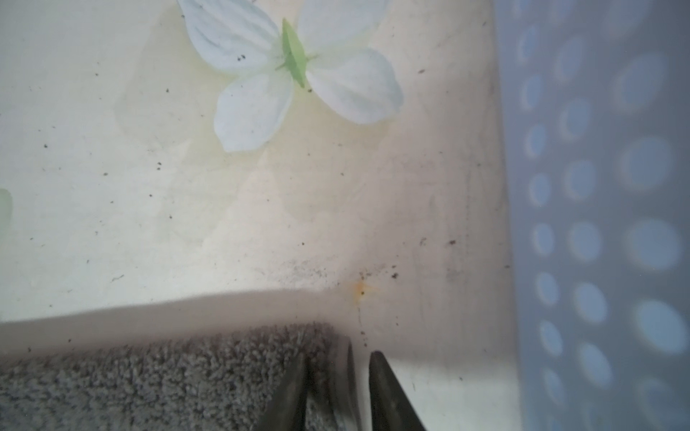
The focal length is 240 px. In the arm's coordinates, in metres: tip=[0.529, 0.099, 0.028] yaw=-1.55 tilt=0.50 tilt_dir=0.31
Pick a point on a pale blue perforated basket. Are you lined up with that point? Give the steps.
Pale blue perforated basket: pixel (597, 187)
Where the gripper would land: (336, 362)
Error right in the picture ≈ 0.066 m
Error up in the picture ≈ 0.058 m
Picture right, in the arm's axes = (cos(yaw), sin(yaw)) = (cos(-1.55), sin(-1.55)) = (0.021, -1.000)
Picture up, in the arm's axes = (-sin(yaw), cos(yaw)) = (1.000, 0.021)
Move = error right × picture right + error up × picture up = 0.066 × (0.021, -1.000) + 0.058 × (1.000, 0.021) = (0.059, -0.065) m
Target = tip + move = (0.529, 0.099) + (0.059, -0.065) = (0.588, 0.034) m
Length of the move = √(0.059² + (-0.065)²) = 0.088 m
Lined up (within 0.02 m)? 0.088 ≥ 0.02, so no
